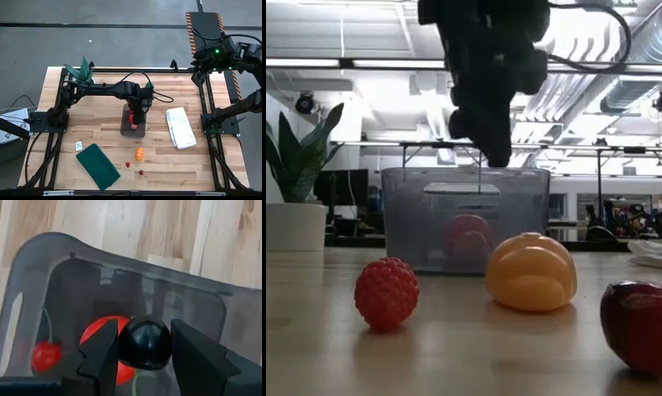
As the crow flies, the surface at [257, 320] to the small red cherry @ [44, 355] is 7.3 inches.
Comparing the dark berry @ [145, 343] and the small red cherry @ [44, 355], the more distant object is the small red cherry.
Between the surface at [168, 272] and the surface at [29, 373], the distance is 6.4 inches.
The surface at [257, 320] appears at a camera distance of 8.2 inches.
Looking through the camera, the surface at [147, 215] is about 8.6 inches away.
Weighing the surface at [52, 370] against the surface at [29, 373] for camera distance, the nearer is the surface at [52, 370].
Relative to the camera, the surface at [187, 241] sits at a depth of 9.0 inches.
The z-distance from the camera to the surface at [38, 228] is 8.0 inches.
